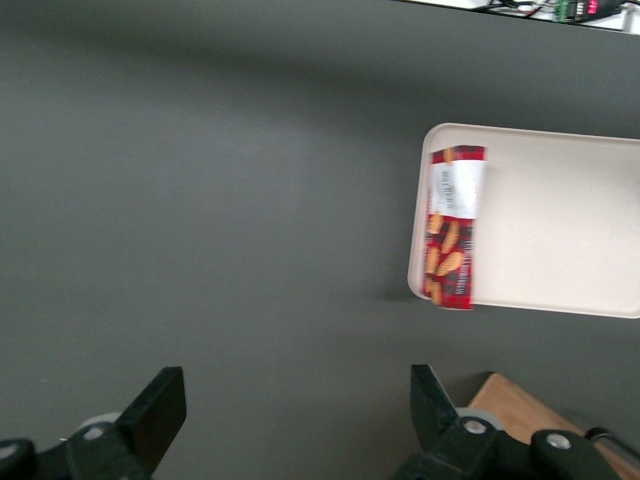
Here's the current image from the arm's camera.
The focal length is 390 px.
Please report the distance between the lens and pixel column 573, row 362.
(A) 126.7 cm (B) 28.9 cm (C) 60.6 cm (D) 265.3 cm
C
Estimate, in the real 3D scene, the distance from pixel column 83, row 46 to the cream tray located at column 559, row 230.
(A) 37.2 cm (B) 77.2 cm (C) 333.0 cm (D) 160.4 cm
B
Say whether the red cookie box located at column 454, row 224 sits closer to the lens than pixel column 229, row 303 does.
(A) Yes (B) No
A
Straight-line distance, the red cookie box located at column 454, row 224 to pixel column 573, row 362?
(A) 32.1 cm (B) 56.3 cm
A
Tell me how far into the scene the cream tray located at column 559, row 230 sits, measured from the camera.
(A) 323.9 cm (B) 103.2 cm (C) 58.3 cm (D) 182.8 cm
C
